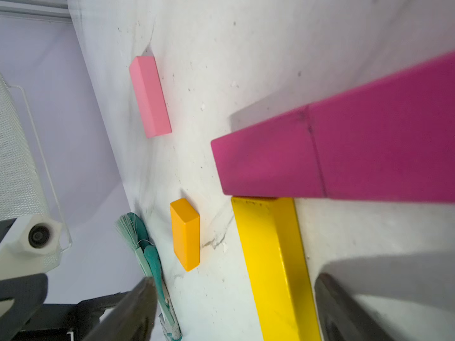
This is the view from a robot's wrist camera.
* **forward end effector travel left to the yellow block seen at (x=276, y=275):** 7 mm.
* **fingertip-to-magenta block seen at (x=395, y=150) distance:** 79 mm.
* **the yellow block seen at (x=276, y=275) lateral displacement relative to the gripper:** Right by 19 mm.
